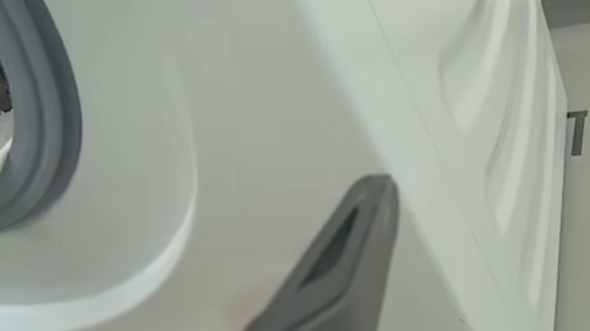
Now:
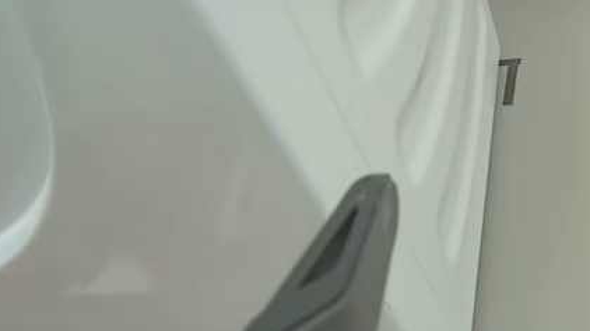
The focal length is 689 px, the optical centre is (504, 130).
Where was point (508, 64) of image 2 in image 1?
[575, 116]
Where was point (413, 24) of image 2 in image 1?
[496, 81]
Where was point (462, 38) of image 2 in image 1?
[535, 93]
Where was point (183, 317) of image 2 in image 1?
out of view
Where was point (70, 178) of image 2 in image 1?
[206, 224]
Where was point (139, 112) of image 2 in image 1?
[274, 165]
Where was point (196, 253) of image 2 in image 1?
hidden
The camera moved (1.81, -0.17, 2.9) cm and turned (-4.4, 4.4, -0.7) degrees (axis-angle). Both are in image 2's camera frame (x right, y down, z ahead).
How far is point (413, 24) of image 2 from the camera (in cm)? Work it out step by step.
In image 1: (496, 81)
Lens distortion: small
Without the rotation = (496, 81) rotated by (4.4, -4.4, 0.7) degrees = (444, 27)
Disparity in x = 444 - 413 = 31 px
Pixels from centre = 444 - 504 = -60 px
Depth = (focal length * move right - pixels from centre * move ahead) / disparity = (689 * 1.81 - (-60) * 2.9) / 31 = (1247.09 - (-174)) / 31 = 1421.09 / 31 = 45.8 cm
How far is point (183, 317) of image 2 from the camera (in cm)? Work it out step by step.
In image 1: out of view, so can't triangulate
Depth ≈ 38.0 cm
